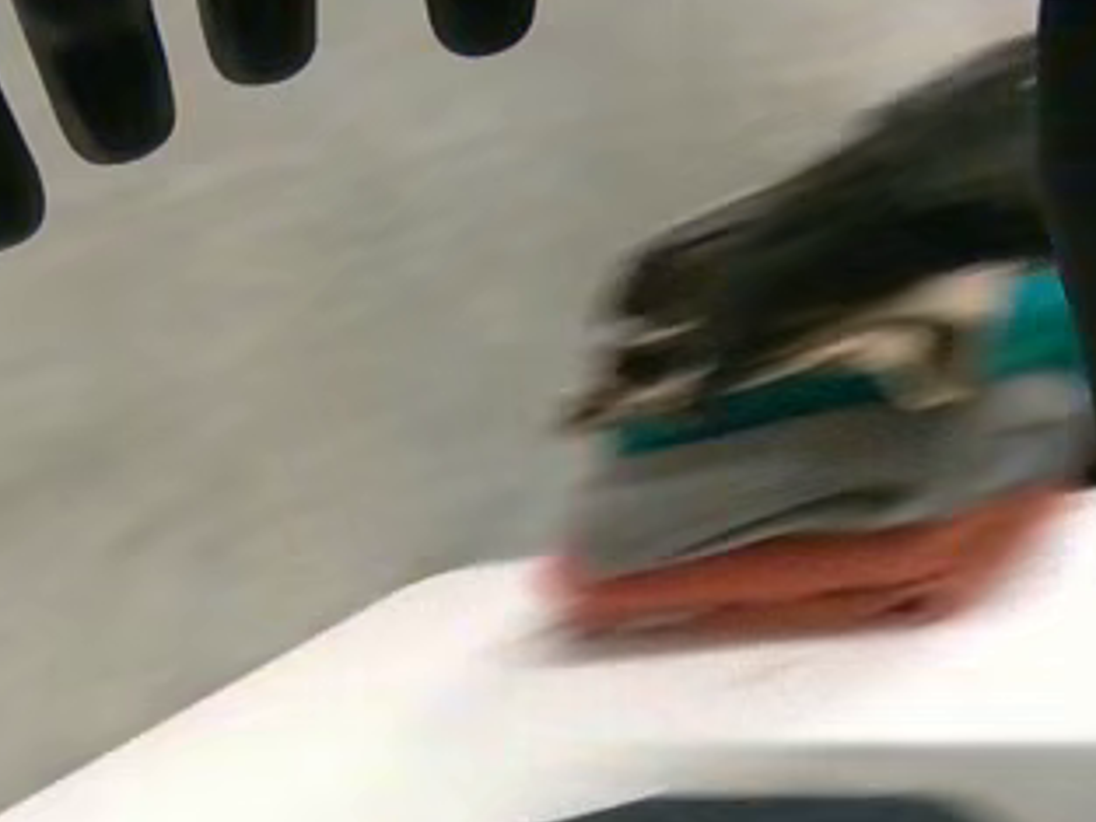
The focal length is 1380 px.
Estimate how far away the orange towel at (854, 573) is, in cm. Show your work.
Physical size ~ 21.5 cm
Opposite edges: (566, 616), (1017, 550)
Size in the image = sqrt((1017 - 566)**2 + (616 - 550)**2) = 456 px
Distance from the camera = focal length * physical size / size in the image = 1380 * 21.5 / 456 = 65.1 cm
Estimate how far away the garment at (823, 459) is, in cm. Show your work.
Physical size ~ 4.7 cm
Opposite edges: (816, 418), (835, 528)
Size in the image = sqrt((835 - 816)**2 + (528 - 418)**2) = 112 px
Distance from the camera = focal length * physical size / size in the image = 1380 * 4.7 / 112 = 57.9 cm
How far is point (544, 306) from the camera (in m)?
1.163
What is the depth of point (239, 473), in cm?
88.3
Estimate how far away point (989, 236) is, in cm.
31.9
